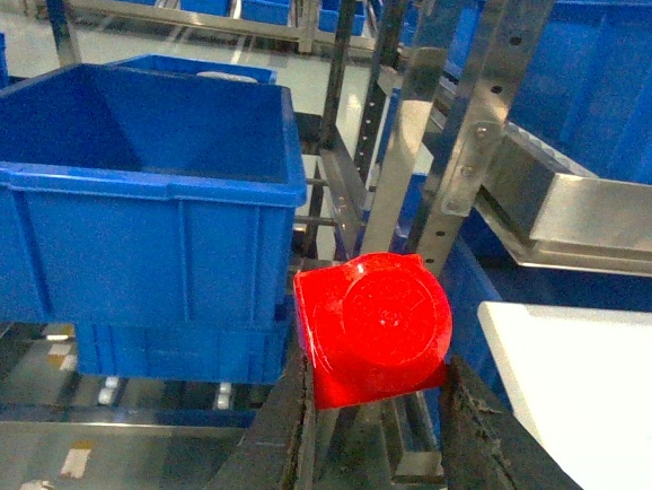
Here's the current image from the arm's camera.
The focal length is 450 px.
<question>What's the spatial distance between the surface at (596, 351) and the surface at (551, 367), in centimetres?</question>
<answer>7.1 centimetres.</answer>
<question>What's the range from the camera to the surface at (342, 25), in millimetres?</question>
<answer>1098 millimetres.</answer>
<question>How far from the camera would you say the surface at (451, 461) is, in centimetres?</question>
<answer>8.0 centimetres.</answer>
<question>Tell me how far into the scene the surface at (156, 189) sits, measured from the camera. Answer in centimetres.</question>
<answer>37.5 centimetres.</answer>
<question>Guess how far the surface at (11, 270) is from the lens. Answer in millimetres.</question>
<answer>416 millimetres.</answer>
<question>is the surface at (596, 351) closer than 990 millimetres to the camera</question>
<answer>Yes.</answer>
